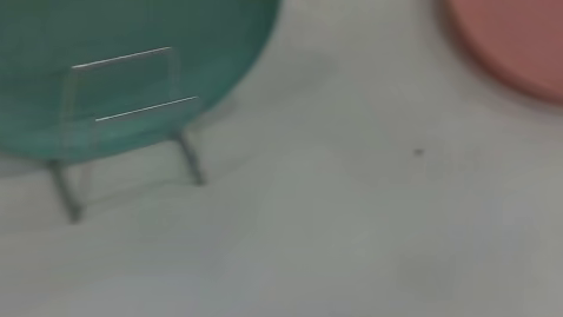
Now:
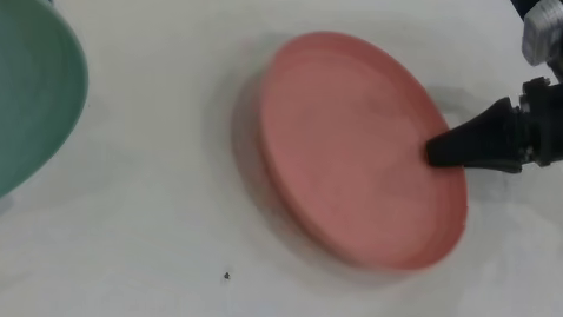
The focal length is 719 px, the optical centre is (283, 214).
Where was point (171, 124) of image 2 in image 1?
[301, 107]
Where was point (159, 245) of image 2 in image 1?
[302, 201]
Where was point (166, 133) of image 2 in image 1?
[298, 115]
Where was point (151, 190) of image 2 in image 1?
[291, 160]
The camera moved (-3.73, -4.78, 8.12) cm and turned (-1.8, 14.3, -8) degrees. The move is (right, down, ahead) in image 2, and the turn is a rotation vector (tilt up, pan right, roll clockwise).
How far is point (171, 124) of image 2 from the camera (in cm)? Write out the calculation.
Same point in image 1: (301, 107)
Lens distortion: small
Without the rotation = (301, 107) rotated by (1.8, -14.3, 8) degrees = (136, 72)
Shift in y = 72 - 124 = -52 px
Pixels from centre = 72 - 214 = -142 px
Depth = (focal length · move down - pixels from centre · move ahead) / shift = (719 · (-4.78) - (-142) · 8.12) / (-52) = (-3436.82 - (-1153.04)) / (-52) = -2283.78 / (-52) = 43.9 cm
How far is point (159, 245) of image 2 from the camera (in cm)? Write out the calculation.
Same point in image 1: (302, 201)
Lens distortion: small
Without the rotation = (302, 201) rotated by (1.8, -14.3, 8) degrees = (124, 168)
Shift in y = 168 - 245 = -77 px
Pixels from centre = 168 - 214 = -46 px
Depth = (focal length · move down - pixels from centre · move ahead) / shift = (719 · (-4.78) - (-46) · 8.12) / (-77) = (-3436.82 - (-373.52)) / (-77) = -3063.3 / (-77) = 39.8 cm
